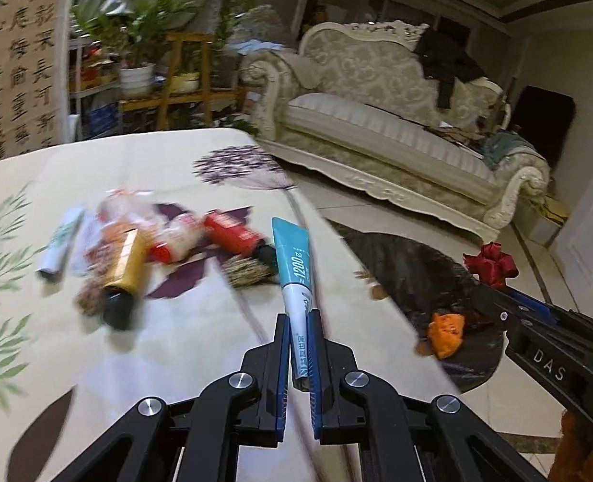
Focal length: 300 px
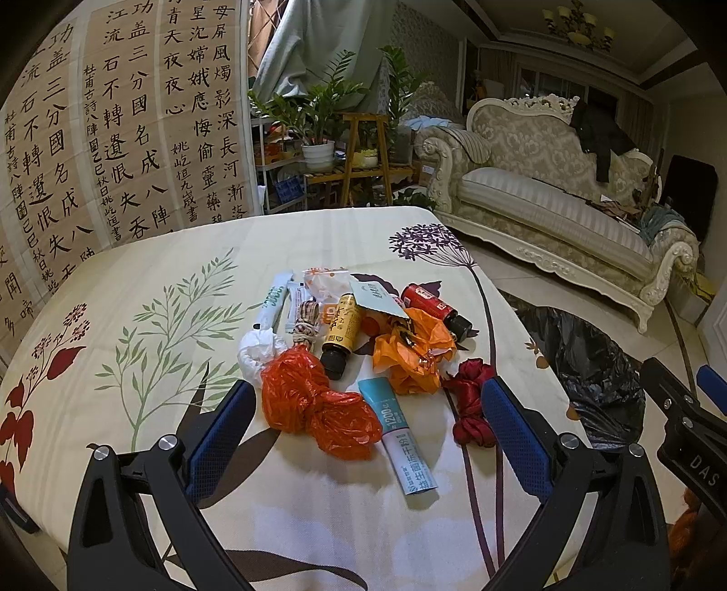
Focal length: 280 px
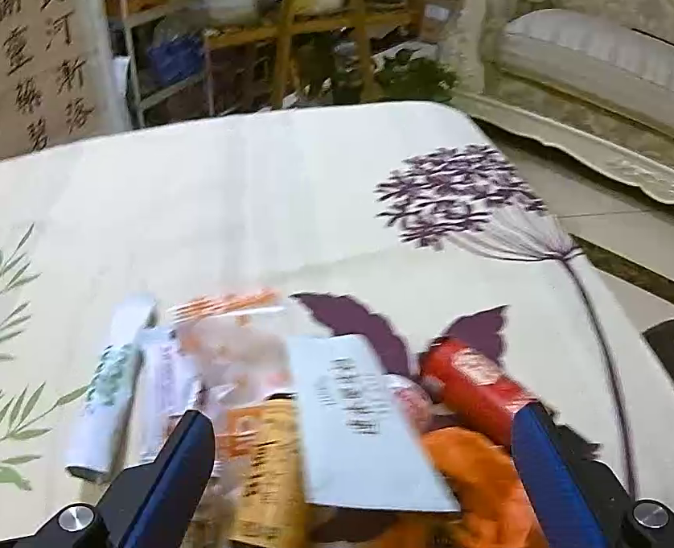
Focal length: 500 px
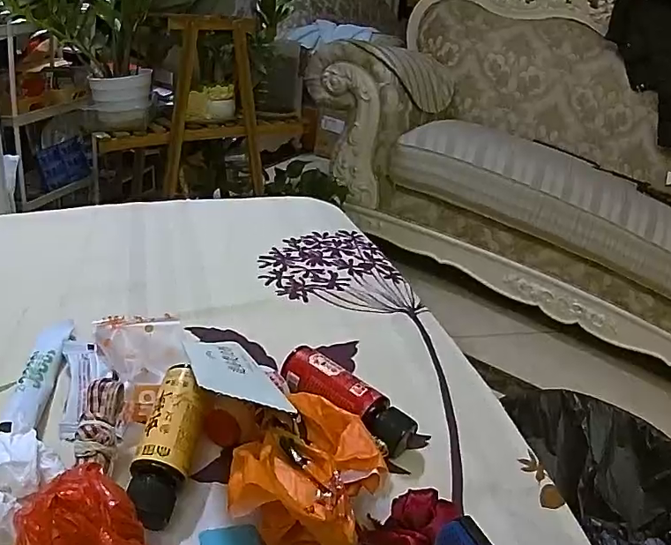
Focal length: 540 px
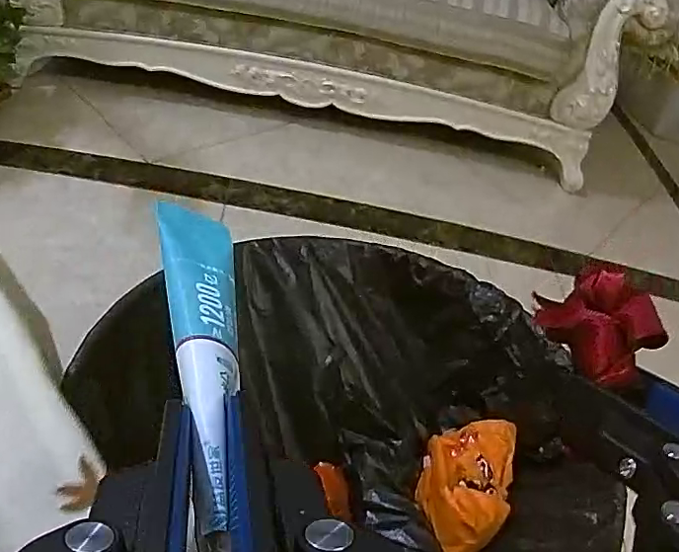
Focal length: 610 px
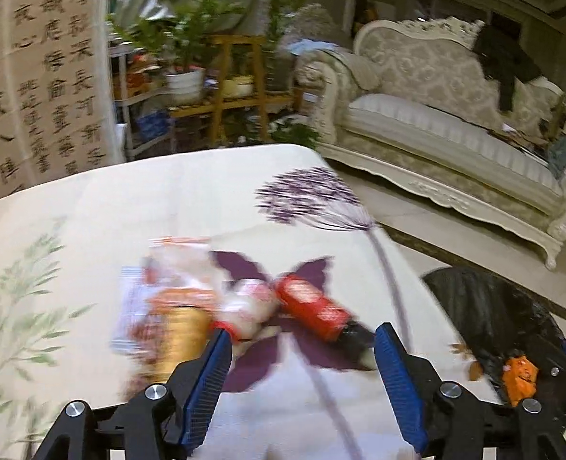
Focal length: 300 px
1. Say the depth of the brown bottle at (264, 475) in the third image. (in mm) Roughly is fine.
144 mm.
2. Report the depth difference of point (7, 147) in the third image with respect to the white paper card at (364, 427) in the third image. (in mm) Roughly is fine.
662 mm.
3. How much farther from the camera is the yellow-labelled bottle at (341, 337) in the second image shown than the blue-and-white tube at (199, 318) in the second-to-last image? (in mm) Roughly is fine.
79 mm.
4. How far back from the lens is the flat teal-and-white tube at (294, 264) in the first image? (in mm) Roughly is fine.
142 mm.
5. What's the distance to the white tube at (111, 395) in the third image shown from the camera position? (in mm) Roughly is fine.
180 mm.
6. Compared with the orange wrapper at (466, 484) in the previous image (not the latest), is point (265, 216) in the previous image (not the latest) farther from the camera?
Yep.
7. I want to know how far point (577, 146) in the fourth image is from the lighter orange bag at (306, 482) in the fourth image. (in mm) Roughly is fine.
2074 mm.
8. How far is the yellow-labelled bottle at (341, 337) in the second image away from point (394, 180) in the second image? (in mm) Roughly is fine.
2596 mm.
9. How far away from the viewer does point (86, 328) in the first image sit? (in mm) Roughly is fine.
146 mm.
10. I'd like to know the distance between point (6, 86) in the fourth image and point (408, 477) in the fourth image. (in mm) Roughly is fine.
1333 mm.
